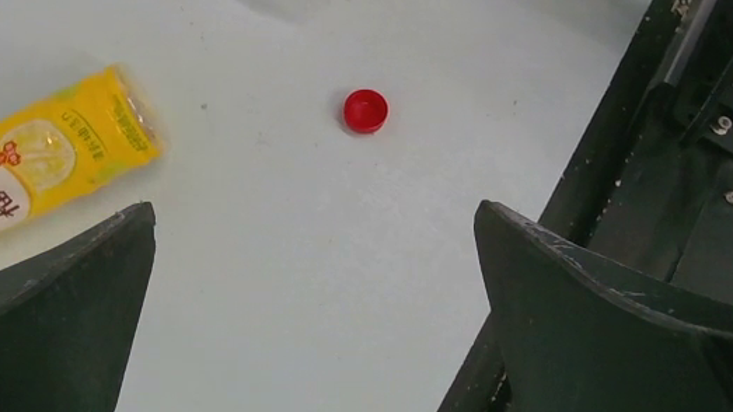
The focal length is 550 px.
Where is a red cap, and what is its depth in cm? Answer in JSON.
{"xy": [365, 107], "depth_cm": 40.4}
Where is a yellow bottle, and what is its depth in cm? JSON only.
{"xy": [62, 146], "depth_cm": 32.4}
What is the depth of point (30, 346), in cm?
8.6
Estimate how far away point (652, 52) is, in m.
0.446
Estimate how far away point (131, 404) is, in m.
0.340
